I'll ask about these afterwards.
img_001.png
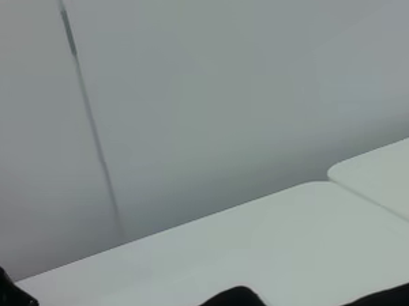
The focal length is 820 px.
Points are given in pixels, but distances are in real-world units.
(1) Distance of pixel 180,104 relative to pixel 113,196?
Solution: 118mm
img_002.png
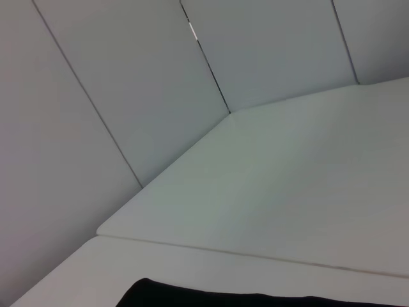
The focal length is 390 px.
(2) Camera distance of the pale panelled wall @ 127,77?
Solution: 947mm
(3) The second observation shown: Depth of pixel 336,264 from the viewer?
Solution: 442mm
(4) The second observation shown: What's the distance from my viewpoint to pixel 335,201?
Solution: 548mm
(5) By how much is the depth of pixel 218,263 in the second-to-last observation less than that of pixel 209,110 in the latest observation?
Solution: 420mm
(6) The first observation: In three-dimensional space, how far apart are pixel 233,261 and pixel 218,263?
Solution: 13mm
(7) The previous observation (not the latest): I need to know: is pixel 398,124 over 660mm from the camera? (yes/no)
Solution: yes
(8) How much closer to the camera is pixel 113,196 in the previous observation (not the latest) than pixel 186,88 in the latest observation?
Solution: 220mm
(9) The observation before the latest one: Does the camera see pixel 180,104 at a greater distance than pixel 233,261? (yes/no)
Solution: yes
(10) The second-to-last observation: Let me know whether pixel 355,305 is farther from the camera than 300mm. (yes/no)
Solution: yes
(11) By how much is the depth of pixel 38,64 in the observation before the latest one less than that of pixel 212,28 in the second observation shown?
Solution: 257mm
